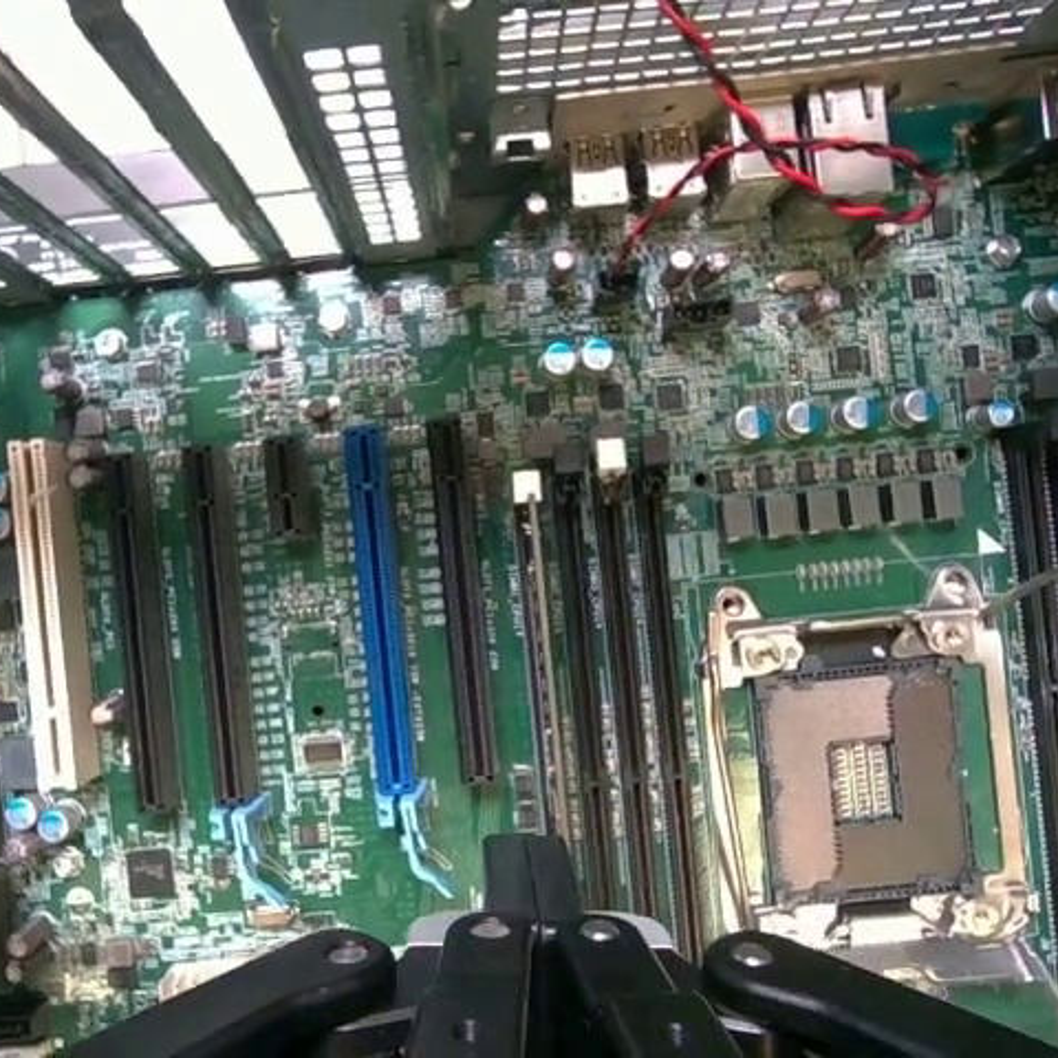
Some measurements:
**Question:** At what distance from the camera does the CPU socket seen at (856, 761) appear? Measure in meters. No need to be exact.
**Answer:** ~0.22 meters

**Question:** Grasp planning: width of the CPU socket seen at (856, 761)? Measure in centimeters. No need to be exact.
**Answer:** ~8 centimeters

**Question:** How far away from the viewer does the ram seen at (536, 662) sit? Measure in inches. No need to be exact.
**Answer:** ~9 inches

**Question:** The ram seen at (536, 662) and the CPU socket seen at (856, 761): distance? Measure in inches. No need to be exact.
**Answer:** ~3 inches

